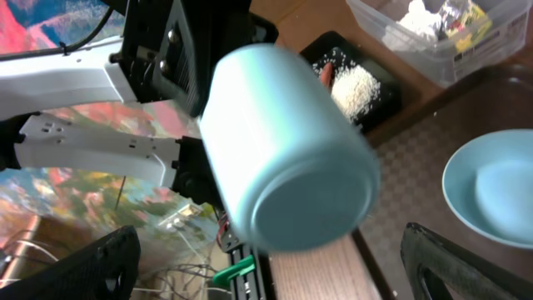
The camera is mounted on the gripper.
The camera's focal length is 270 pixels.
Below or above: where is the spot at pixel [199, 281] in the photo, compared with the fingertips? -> In the photo, the spot at pixel [199, 281] is below the fingertips.
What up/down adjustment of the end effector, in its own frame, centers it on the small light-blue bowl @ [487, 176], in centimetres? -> Go 8.5 centimetres down.
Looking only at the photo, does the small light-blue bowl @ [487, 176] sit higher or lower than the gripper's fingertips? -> The small light-blue bowl @ [487, 176] is higher in the photo.
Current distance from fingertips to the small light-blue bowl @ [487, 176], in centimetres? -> Estimated at 33.2 centimetres.
